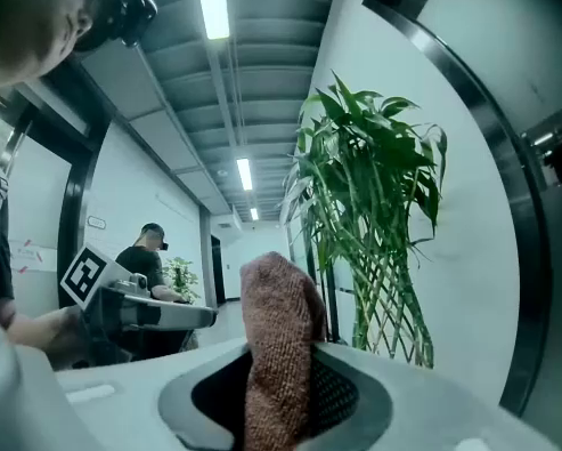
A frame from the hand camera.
Q: What's the range from the camera to the spot at <186, 167> (m)? A rough figure will do.
A: 2.8 m
Q: What's the range from the camera to the spot at <420, 164> (m)? A rough figure will do.
A: 0.4 m
Q: What's the range from the camera to the spot at <198, 134> (m)? A rough figure will do.
A: 2.5 m
Q: What's the range from the camera to the spot at <159, 150> (m)? A rough figure will do.
A: 2.2 m
Q: What's the range from the camera to the spot at <186, 234> (m)? A rough figure will do.
A: 3.6 m
Q: What's the range from the camera to the spot at <319, 220> (m)? A rough figure will do.
A: 0.7 m
Q: How long would a straight line from the spot at <420, 164> to the spot at <186, 167> be (m)? A rough figure will do.
A: 3.2 m
Q: Has the spot at <164, 202> got more than 4.9 m of space between it and the camera? (yes/no)
A: no
